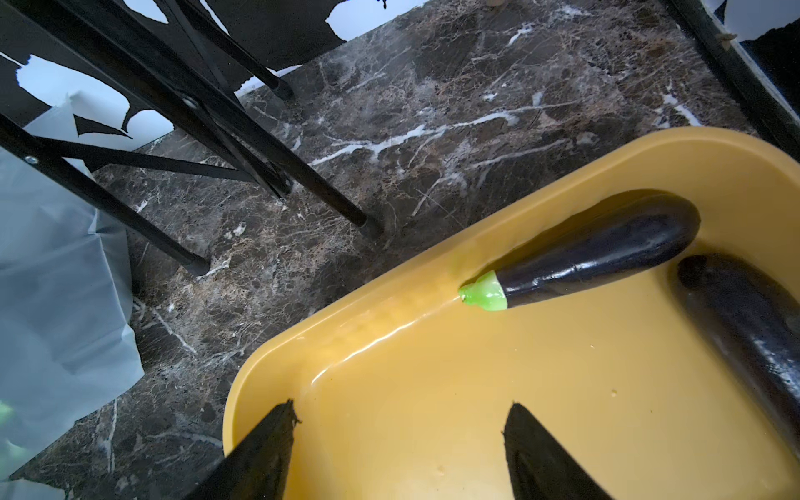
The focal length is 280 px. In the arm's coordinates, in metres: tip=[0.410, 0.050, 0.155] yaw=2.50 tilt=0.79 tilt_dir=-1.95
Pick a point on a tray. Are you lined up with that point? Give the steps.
Tray: pixel (432, 411)
Spot straight below the gripper: (442, 377)
Gap right in the picture ≈ -0.008 m
Gap up in the picture ≈ -0.023 m
Picture right, in the arm's axes = (cos(yaw), sin(yaw)) = (cos(2.50), sin(2.50)) = (-0.801, 0.598)
Picture up, in the arm's axes = (-sin(yaw), cos(yaw)) = (-0.598, -0.801)
Move = gap right × picture right + gap up × picture up = -0.008 × (-0.801, 0.598) + (-0.023) × (-0.598, -0.801) = (0.020, 0.014) m
Target = tip + move = (0.410, 0.050) + (0.020, 0.014) = (0.430, 0.064) m
Distance to move = √(0.020² + 0.014²) = 0.024 m
Lined up (within 0.02 m)? 0.024 ≥ 0.02, so no
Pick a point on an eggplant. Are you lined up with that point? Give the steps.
Eggplant: pixel (605, 255)
Spot straight below the gripper: (442, 377)
Gap right in the picture ≈ 0.114 m
Gap up in the picture ≈ 0.076 m
Picture right, in the arm's axes = (cos(yaw), sin(yaw)) = (cos(2.50), sin(2.50)) = (-0.801, 0.598)
Picture up, in the arm's axes = (-sin(yaw), cos(yaw)) = (-0.598, -0.801)
Move = gap right × picture right + gap up × picture up = 0.114 × (-0.801, 0.598) + 0.076 × (-0.598, -0.801) = (-0.137, 0.007) m
Target = tip + move = (0.410, 0.050) + (-0.137, 0.007) = (0.273, 0.057) m
Distance to move = √((-0.137)² + 0.007²) = 0.137 m
Lined up (within 0.02 m)? 0.137 ≥ 0.02, so no
